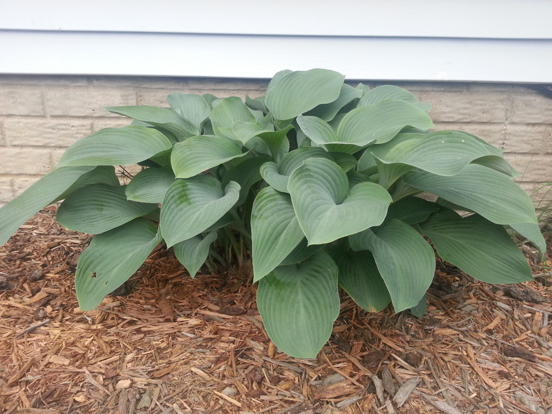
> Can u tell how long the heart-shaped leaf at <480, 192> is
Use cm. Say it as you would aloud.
thirty-four centimetres
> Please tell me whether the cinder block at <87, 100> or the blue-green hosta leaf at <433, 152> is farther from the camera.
the cinder block
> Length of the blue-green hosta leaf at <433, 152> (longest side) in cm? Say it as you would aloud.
thirty-three centimetres
